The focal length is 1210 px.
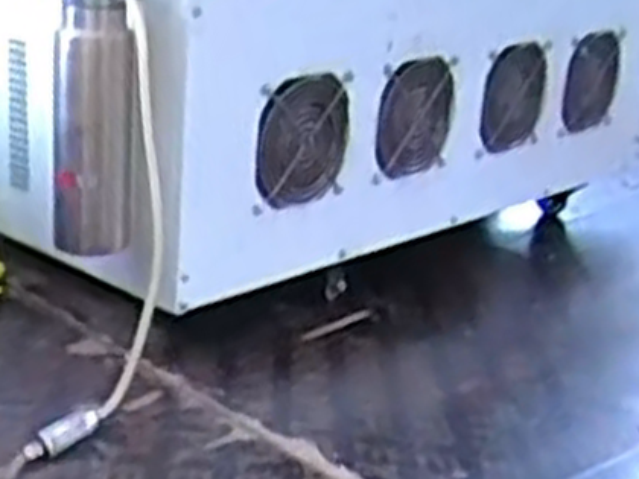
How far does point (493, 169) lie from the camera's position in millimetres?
1262

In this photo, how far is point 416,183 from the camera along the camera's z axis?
45.43 inches

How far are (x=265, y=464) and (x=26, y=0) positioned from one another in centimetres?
45.7

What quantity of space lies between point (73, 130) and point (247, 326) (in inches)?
10.52

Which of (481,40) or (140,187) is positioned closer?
(140,187)

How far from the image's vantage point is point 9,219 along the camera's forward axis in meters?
1.108

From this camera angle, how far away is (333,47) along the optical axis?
1.021 m

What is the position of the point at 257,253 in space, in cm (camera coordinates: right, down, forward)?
(-5.2, 1.2, 102.2)

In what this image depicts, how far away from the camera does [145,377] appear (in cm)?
94.4

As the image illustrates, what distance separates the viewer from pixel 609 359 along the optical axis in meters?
1.058

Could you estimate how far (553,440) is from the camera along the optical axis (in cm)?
93.2

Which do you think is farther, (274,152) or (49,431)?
(274,152)

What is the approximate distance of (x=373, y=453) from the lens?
0.866 m

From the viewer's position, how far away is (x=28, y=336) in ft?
3.304

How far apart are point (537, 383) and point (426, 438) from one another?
0.159 meters

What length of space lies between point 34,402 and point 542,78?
66.1 cm

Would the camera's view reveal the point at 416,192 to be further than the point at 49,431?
Yes

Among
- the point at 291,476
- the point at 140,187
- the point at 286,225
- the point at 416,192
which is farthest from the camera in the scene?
the point at 416,192

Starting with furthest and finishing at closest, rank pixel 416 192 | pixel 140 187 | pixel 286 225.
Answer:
pixel 416 192 > pixel 286 225 > pixel 140 187

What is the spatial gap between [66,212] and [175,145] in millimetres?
100

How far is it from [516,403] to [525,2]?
1.433 ft

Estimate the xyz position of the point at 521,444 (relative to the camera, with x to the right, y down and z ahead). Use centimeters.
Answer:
(14.9, 15.2, 91.4)

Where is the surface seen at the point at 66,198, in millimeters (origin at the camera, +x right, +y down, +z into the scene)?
(-196, -32, 927)
